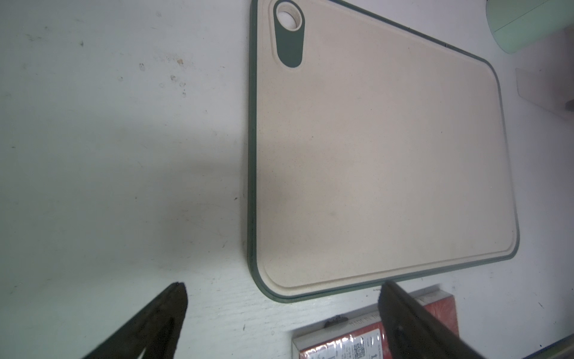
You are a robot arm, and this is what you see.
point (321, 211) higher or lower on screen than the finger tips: higher
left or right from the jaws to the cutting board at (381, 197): right
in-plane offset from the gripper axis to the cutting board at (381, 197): right: 10.4 centimeters; down: 2.8 centimeters
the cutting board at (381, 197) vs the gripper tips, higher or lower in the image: higher
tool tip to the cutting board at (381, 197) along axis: 12.1 centimeters
